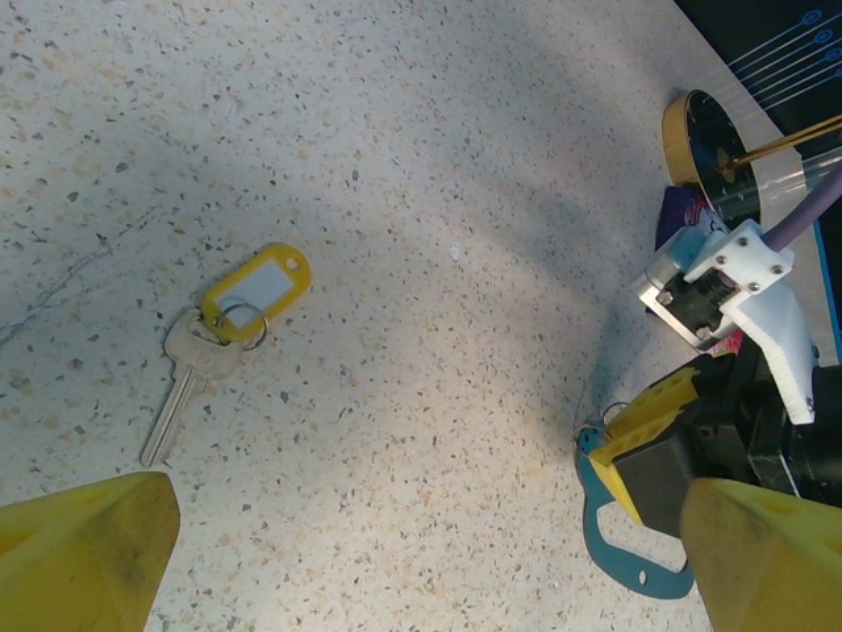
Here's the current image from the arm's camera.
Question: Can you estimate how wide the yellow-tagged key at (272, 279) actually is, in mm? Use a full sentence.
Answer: In reality, the yellow-tagged key at (272, 279) is 22 mm wide.

